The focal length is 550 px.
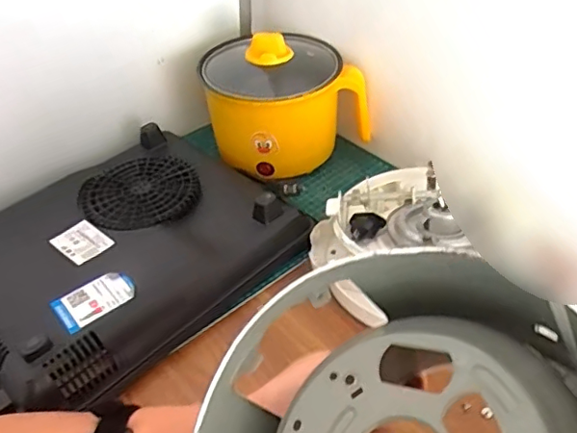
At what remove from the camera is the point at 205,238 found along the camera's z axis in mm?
591

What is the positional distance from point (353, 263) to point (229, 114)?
1.222 ft

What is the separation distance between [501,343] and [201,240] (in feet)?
1.237

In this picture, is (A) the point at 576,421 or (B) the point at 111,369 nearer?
(A) the point at 576,421

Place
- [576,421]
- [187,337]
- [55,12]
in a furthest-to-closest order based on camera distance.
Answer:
[187,337] → [55,12] → [576,421]

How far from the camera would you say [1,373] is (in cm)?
46.8

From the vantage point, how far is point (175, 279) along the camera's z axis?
0.563 meters

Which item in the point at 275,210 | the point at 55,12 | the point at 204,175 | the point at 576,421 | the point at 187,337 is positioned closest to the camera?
the point at 576,421

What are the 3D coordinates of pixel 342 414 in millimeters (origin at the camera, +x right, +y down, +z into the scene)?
(27, 100, 274)

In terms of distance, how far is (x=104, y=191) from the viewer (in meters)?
0.625

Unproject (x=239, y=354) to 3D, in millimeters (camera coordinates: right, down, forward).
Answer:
(-27, 77, 308)

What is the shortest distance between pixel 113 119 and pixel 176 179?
0.092 meters

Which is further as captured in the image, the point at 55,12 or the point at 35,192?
the point at 35,192

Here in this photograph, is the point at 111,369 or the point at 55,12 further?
the point at 111,369

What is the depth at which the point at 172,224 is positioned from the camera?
58.5 centimetres

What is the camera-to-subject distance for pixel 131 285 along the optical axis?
1.709 ft

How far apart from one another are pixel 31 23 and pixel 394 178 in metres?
0.389

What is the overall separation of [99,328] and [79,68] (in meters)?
0.226

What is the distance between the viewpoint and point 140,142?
69.9 cm

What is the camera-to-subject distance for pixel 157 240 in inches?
22.66

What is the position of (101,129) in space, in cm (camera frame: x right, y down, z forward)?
(-20.2, -9.4, 61.7)

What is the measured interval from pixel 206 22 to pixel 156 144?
0.528 ft

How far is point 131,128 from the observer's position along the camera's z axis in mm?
666
